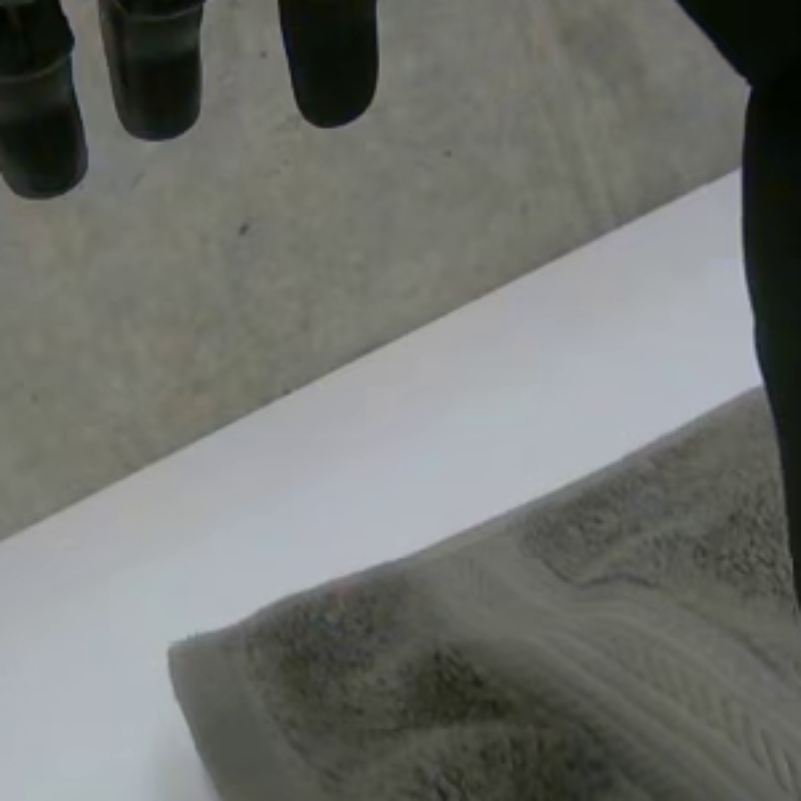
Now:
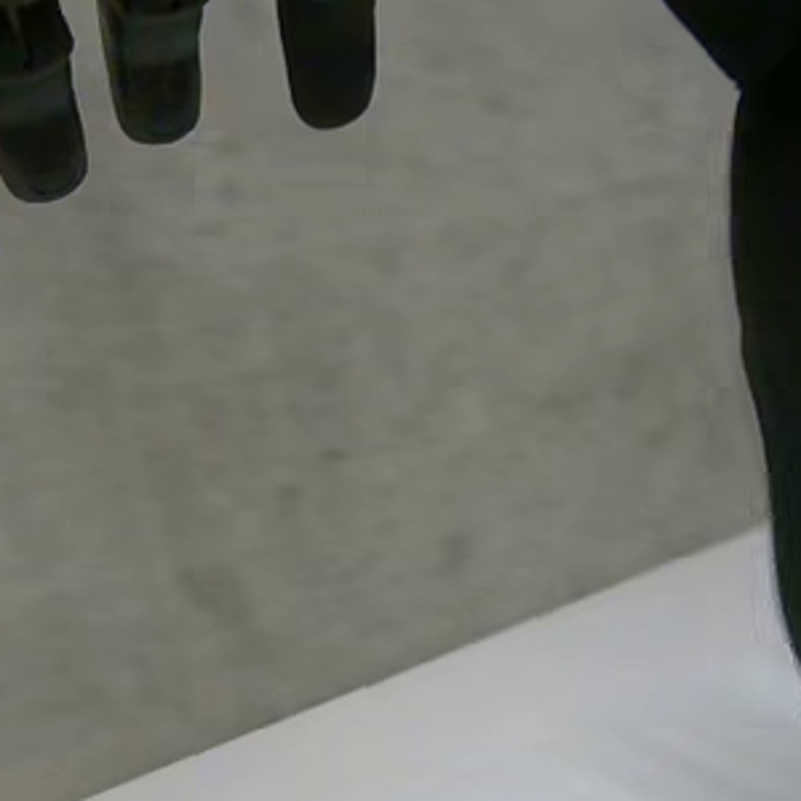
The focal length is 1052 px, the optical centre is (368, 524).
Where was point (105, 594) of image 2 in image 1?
[485, 58]
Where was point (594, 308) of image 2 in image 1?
out of view
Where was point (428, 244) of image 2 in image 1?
out of view
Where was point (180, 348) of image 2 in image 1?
out of view
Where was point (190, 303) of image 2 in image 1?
out of view
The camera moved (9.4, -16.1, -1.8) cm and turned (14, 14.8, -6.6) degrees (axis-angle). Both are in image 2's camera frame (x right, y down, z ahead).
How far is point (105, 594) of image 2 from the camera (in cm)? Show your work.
Same point in image 1: (485, 58)
Lens distortion: small
With the camera's turn undone = (485, 58) rotated by (-14, -14.8, 6.6) degrees = (247, 341)
Parallax in y = 341 - 594 = -253 px
Pixels from centre = 341 - 524 = -183 px
Depth = (focal length * move down - pixels from centre * move ahead) / parallax = (1052 * (-16.1) - (-183) * (-1.8)) / (-253) = (-16937.2 - 329.4) / (-253) = -17266.6 / (-253) = 68.2 cm
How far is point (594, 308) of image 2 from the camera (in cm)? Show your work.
Same point in image 1: out of view, so can't triangulate
Depth ≈ 80.0 cm
